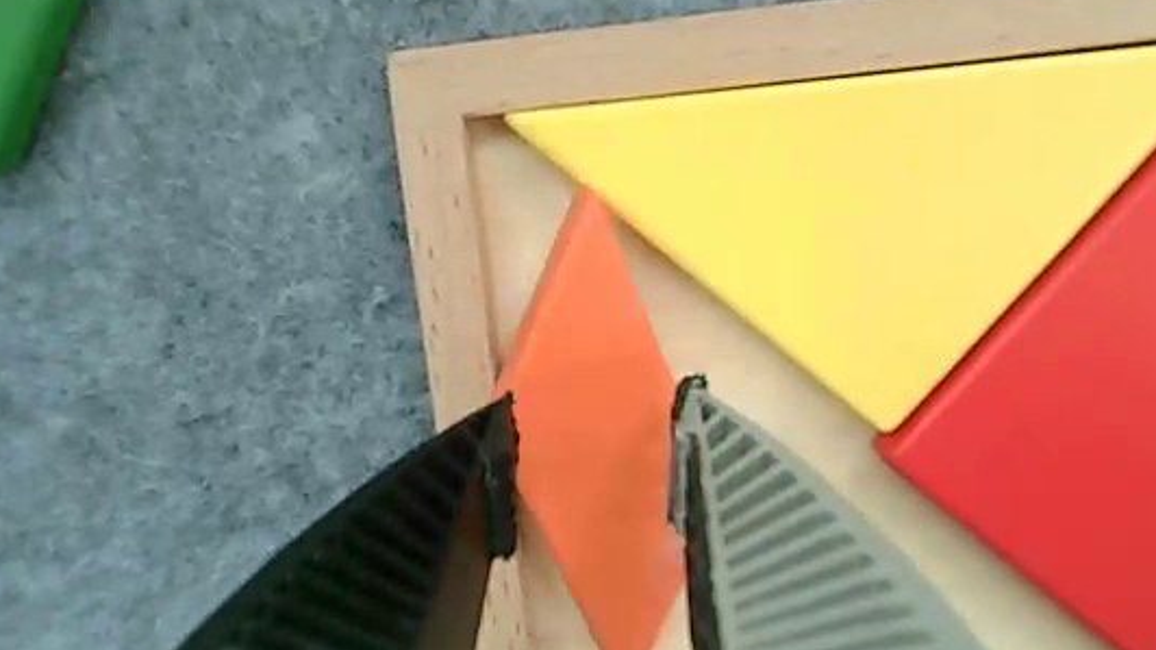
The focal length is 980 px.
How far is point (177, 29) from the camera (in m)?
0.14
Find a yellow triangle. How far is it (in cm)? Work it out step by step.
Pixel: (868, 214)
Edge pixels: (874, 74), (910, 409)
Size in pixels = sqrt((910 - 874)^2 + (409 - 74)^2) = 337 px
True size: about 4.6 cm
Distance = focal length * true size / size in pixels = 980 * 4.6 / 337 = 13.4 cm
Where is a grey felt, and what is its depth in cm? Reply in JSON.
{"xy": [164, 351], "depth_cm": 14.9}
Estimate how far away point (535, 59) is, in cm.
13.1
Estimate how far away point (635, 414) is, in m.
0.14
